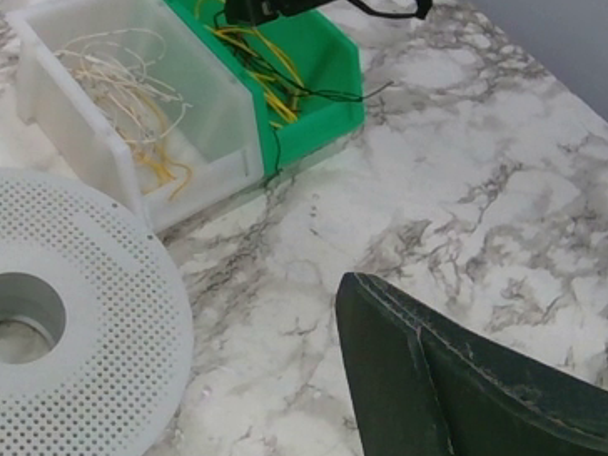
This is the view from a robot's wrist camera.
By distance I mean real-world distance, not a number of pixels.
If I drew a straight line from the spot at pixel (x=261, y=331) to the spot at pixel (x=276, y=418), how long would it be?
2.4 in
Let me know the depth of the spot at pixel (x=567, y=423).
3.2 in
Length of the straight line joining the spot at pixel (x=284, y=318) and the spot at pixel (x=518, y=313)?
7.9 in
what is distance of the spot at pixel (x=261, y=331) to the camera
19.9 in
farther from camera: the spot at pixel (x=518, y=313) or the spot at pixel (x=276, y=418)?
the spot at pixel (x=518, y=313)
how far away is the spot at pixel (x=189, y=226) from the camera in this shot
20.9 in
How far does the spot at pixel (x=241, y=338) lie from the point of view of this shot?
19.6 in
